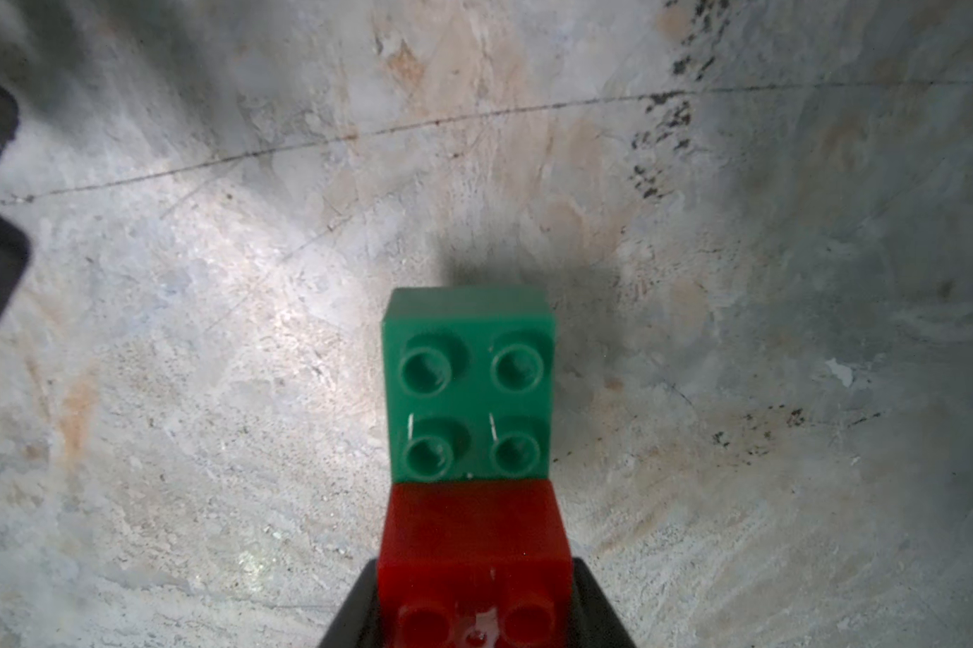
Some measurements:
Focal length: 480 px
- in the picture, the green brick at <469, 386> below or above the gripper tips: above
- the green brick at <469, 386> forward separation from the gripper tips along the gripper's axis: 0.010 meters
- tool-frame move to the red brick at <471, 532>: 0.001 meters to the right; 0.020 meters up; 0.005 meters back
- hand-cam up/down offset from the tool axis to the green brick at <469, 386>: 0.038 meters up
